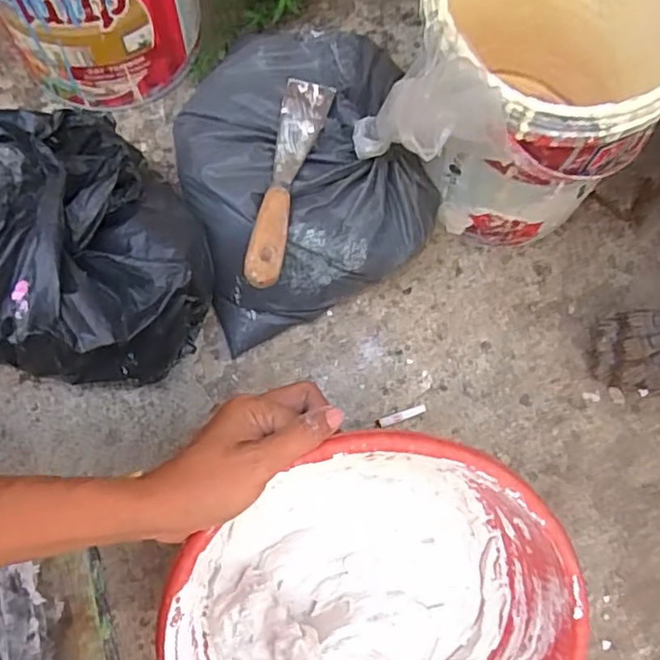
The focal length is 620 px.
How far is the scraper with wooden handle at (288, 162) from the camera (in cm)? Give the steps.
Edges: (313, 83), (249, 284)
True span ≈ 15.9 cm
Apparent span = √((313 − 249)² + (284 − 83)²) = 211 px
Distance = focal length × true span / apparent span = 620 × 15.9 / 211 = 46.7 cm
